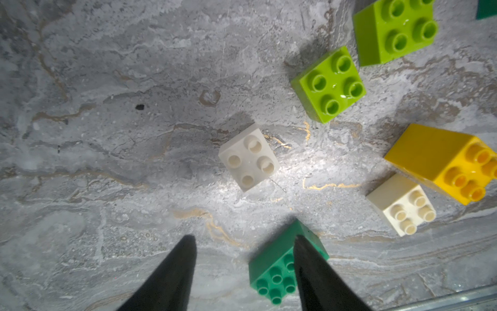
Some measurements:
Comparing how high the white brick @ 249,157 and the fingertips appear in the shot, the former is higher.
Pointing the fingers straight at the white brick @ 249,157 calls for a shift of 2 millimetres right and 32 millimetres up.
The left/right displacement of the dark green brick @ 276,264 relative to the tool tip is 25 millimetres right.
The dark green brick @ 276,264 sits 143 millimetres from the camera.
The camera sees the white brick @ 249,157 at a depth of 115 millimetres.
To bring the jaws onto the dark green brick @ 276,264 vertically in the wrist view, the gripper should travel 56 millimetres down.
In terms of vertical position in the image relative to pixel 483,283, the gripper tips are further up.
